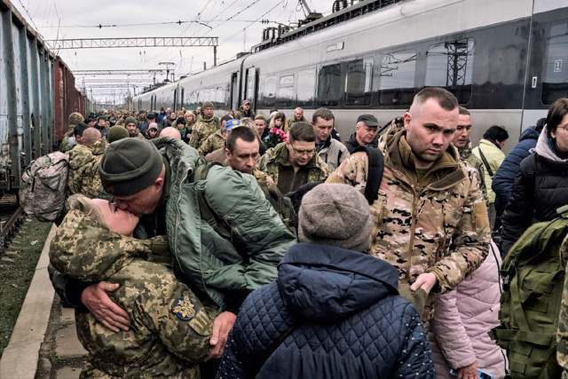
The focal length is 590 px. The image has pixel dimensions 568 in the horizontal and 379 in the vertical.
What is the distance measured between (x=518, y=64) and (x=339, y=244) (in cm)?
601

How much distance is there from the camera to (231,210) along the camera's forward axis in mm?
2301

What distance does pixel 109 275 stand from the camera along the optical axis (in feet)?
7.23

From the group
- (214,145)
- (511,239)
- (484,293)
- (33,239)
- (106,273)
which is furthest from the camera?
(33,239)

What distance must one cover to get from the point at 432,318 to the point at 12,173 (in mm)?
6847

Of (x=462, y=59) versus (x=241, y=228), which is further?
(x=462, y=59)

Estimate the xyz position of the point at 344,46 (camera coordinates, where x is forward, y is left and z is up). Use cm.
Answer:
(1155, -118, 278)

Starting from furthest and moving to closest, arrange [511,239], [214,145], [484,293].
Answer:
[214,145]
[511,239]
[484,293]

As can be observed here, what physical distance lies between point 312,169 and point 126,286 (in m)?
3.10

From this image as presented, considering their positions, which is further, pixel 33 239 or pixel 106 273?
pixel 33 239

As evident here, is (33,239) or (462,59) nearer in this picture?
(462,59)

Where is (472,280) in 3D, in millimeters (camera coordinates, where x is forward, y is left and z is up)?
(3119, -993, -477)

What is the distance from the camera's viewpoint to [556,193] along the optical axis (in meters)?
3.50

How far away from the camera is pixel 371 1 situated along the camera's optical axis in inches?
430

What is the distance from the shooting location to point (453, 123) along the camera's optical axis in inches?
108

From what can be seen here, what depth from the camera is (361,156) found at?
282cm

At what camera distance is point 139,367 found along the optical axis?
2.26 metres

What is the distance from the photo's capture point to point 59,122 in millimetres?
17281

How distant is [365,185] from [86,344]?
1.37 m

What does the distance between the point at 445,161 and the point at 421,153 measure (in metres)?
0.12

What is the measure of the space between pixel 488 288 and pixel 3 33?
739cm

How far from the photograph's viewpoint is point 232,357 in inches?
78.6

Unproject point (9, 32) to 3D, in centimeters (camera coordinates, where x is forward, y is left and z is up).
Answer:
(813, 377, 216)
